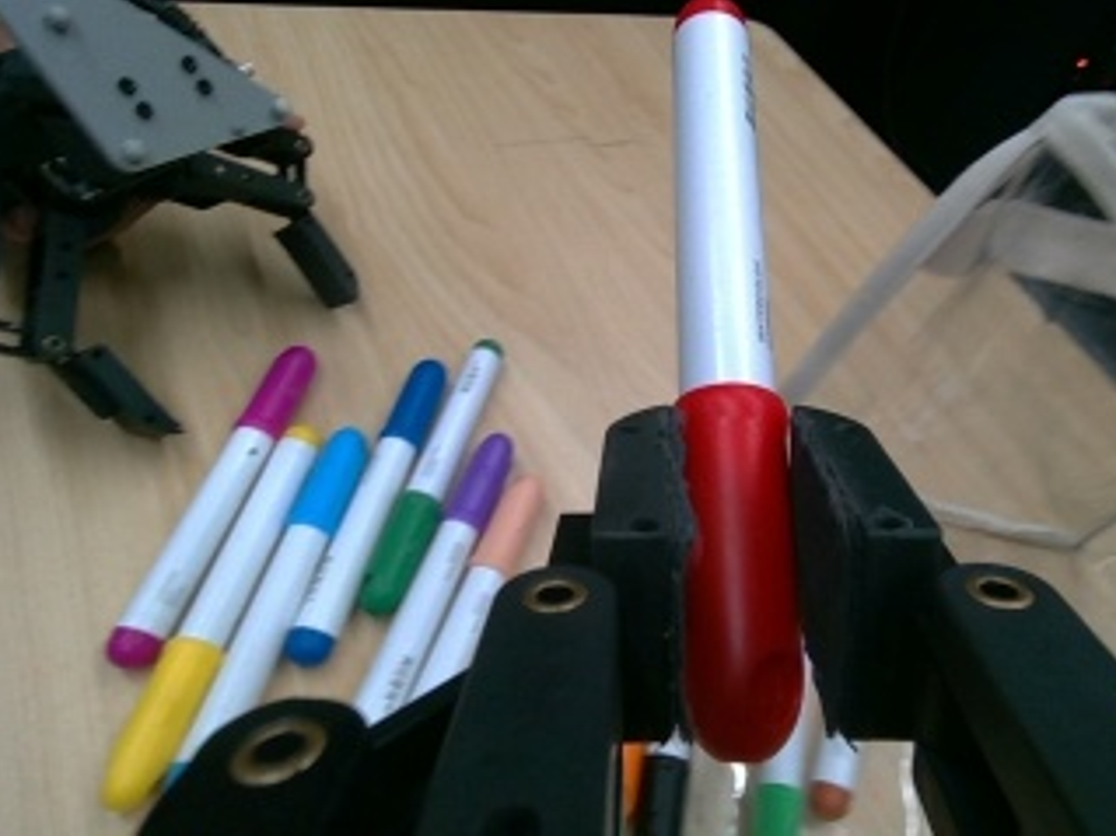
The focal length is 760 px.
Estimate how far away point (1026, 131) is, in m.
0.20
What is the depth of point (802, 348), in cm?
42.4
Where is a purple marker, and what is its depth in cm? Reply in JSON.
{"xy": [169, 585], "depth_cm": 24.2}
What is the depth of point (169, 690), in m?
0.23
